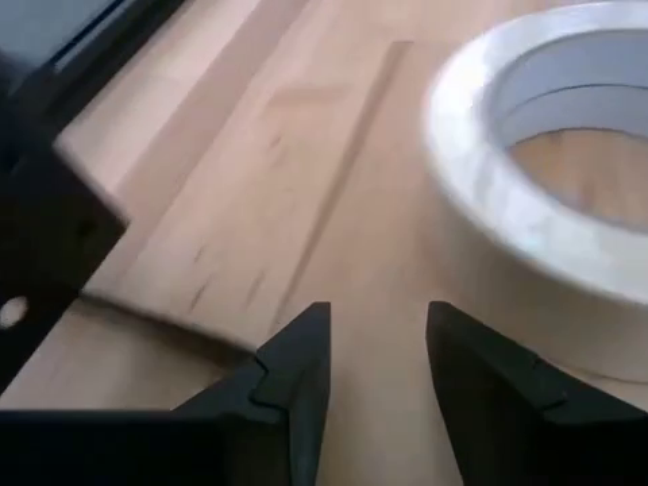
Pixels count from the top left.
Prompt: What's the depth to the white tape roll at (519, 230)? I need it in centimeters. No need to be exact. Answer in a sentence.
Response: The range from the camera to the white tape roll at (519, 230) is 9 centimeters.

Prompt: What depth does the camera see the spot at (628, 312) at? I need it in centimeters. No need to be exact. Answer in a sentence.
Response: The camera sees the spot at (628, 312) at a depth of 8 centimeters.

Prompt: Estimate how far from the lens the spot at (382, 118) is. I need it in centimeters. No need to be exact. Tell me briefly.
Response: The depth of the spot at (382, 118) is 18 centimeters.

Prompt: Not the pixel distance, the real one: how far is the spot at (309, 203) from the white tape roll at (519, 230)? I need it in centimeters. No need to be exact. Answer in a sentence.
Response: The distance of the spot at (309, 203) from the white tape roll at (519, 230) is about 8 centimeters.

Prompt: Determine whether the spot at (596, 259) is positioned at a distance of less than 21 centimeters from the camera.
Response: Yes.

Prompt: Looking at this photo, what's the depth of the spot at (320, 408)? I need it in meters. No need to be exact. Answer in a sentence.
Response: The camera sees the spot at (320, 408) at a depth of 0.08 meters.

